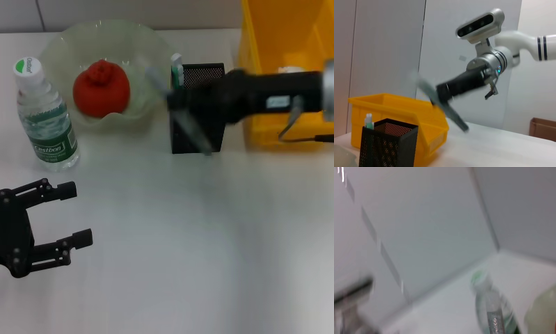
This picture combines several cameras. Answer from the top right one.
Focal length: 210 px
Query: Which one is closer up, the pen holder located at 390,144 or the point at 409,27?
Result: The pen holder located at 390,144
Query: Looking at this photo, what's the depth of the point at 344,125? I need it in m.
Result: 0.596 m
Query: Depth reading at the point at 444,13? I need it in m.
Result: 0.909 m
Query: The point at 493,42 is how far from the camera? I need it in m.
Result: 0.860 m
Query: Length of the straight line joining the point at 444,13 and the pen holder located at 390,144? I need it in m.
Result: 0.702 m
